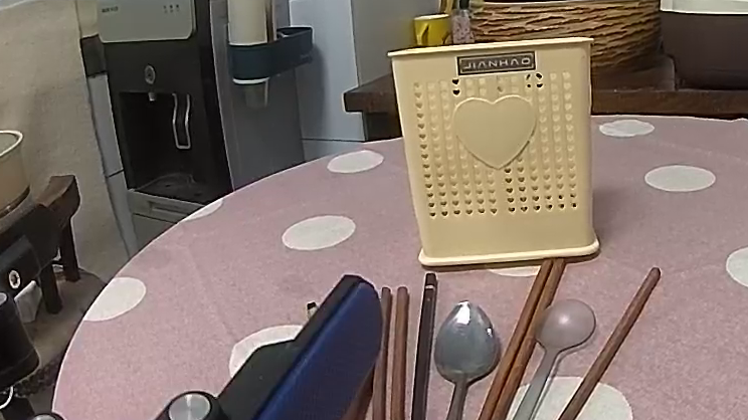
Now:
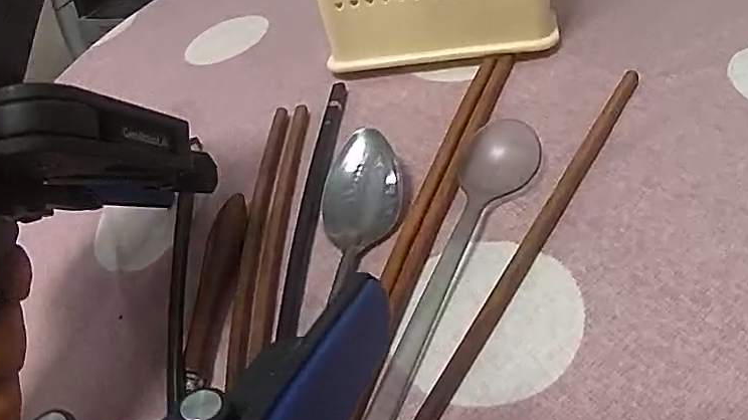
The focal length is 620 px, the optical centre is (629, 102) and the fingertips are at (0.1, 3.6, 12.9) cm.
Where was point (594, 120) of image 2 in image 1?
[630, 301]
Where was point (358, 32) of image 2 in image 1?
[447, 236]
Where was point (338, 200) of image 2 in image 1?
[448, 350]
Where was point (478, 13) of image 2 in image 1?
[539, 226]
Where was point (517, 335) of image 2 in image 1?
out of view
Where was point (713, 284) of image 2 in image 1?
[718, 397]
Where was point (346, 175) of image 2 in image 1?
[453, 333]
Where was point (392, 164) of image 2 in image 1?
[489, 326]
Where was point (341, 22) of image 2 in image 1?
[433, 227]
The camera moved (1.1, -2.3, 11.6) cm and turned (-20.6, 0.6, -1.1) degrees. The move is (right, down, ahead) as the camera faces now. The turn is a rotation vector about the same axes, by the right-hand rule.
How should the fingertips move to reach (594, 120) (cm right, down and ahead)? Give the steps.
Same point in image 1: (630, 301)
Lens distortion: too large to triangulate
Estimated depth ≈ 28.9 cm
Right of the camera = (x − centre x) × depth ÷ focal length = (594 − 629) × 28.9 ÷ 620 = -1.6 cm
Down from the camera = (y − centre y) × depth ÷ focal length = (120 − 102) × 28.9 ÷ 620 = 0.8 cm
From the fingertips = (right, down, depth) − fingertips = (-1.6, 0.8, 28.9) − (0.1, 3.6, 12.9) = (-1.7, -2.8, 16.0) cm
Between the fingers? no
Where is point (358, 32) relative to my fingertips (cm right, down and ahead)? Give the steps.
Same point in image 1: (447, 236)
Lens distortion: too large to triangulate
Estimated depth ≈ 31.3 cm
Right of the camera ≈ -14.7 cm
Down from the camera ≈ -3.8 cm
From the fingertips = (right, down, depth) − fingertips = (-14.7, -3.8, 31.3) − (0.1, 3.6, 12.9) = (-14.8, -7.4, 18.4) cm
Between the fingers? no
